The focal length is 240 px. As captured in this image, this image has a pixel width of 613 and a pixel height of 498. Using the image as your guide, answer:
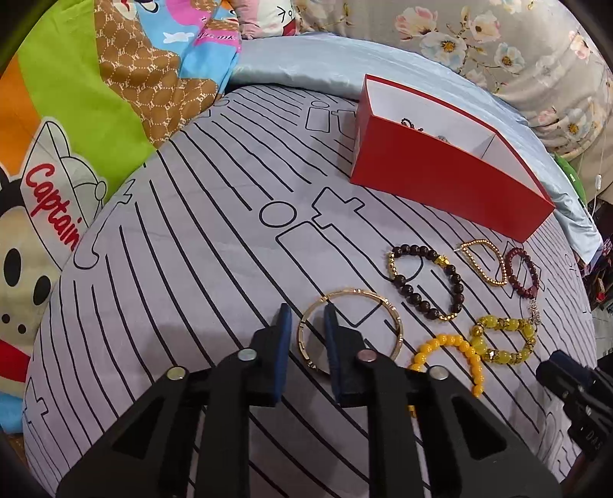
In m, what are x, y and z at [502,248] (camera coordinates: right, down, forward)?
(0.202, 0.000, 0.181)

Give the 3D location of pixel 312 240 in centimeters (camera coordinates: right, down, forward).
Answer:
(0.4, -0.5, 15.6)

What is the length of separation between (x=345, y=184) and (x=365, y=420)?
0.174m

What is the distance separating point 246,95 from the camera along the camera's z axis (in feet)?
0.965

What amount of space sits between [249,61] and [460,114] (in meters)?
0.365

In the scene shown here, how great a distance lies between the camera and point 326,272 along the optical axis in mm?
144

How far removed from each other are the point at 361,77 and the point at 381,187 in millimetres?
269

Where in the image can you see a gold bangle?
(399, 325)

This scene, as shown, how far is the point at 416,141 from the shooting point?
0.148m

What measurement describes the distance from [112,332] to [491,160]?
1.567ft

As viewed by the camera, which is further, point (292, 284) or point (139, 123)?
point (139, 123)

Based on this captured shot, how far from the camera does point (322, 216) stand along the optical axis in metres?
0.170

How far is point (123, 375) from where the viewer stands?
8.9 cm

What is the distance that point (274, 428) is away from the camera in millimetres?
91

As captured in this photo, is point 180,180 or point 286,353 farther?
point 180,180

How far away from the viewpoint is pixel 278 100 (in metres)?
0.289

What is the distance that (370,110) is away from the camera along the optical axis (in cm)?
14.9

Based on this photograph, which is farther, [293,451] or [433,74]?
[433,74]
